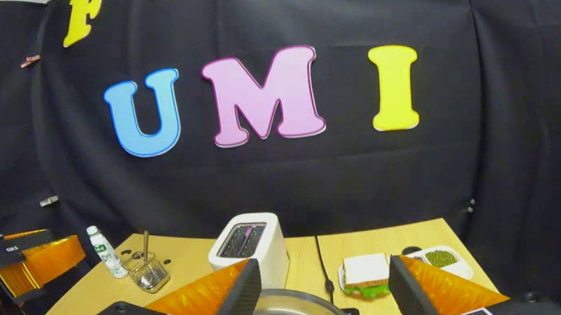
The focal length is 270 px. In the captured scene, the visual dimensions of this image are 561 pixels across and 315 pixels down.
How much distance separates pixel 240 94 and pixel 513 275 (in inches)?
52.13

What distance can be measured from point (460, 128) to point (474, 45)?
37.2 cm

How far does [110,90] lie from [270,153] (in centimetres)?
67.6

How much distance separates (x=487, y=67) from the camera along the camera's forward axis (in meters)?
0.69

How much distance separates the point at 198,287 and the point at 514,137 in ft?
3.35

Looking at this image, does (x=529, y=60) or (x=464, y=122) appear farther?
(x=464, y=122)

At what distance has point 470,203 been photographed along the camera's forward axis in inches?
34.41

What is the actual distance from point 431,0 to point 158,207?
135.0 centimetres

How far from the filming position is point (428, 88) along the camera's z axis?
2.478 feet

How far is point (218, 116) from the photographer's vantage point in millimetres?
838

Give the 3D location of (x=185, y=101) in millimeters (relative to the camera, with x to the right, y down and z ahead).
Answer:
(-327, -210, 835)

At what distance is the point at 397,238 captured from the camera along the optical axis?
0.66 meters

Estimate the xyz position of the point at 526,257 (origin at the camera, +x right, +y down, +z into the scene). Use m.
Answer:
(0.909, 0.461, 0.593)

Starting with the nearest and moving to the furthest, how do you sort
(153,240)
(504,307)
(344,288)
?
1. (504,307)
2. (344,288)
3. (153,240)

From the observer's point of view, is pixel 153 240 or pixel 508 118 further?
pixel 153 240

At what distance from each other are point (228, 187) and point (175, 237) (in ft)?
1.05

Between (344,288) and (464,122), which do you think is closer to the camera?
(344,288)

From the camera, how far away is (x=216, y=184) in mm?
909

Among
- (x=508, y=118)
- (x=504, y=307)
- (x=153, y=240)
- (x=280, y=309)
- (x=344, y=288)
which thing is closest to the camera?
(x=504, y=307)

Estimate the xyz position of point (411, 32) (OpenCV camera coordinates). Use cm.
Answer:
(42.2, -47.6, 70.6)

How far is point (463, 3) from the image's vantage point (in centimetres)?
64.2

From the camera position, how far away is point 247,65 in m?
0.78

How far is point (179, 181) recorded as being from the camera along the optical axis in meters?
0.91
